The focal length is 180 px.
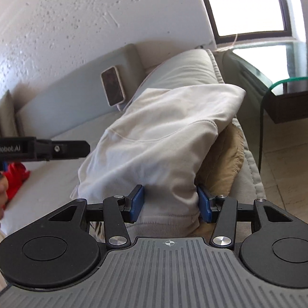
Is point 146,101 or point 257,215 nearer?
point 257,215

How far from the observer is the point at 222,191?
5.62 inches

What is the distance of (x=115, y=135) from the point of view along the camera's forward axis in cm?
21.5

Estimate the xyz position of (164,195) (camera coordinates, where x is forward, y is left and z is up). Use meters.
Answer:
(0.119, -0.007, -0.028)

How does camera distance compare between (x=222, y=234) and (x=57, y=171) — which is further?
(x=57, y=171)

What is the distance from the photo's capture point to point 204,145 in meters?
0.132

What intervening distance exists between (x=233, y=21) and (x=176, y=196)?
36.44 inches

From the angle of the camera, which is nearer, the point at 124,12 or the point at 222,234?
the point at 222,234

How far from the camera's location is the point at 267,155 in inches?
25.17

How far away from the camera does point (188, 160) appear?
12.5 centimetres

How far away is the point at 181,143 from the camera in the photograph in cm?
13.0

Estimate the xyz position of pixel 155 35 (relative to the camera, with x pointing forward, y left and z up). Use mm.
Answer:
(650, 6, 516)

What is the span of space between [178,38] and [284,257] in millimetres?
813

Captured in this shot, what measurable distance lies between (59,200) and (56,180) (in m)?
0.111

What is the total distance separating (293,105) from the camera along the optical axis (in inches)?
14.50

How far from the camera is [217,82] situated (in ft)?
1.240

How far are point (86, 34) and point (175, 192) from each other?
34.62 inches

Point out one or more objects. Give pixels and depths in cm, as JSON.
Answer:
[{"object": "tan garment", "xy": [227, 154], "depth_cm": 17.0}]
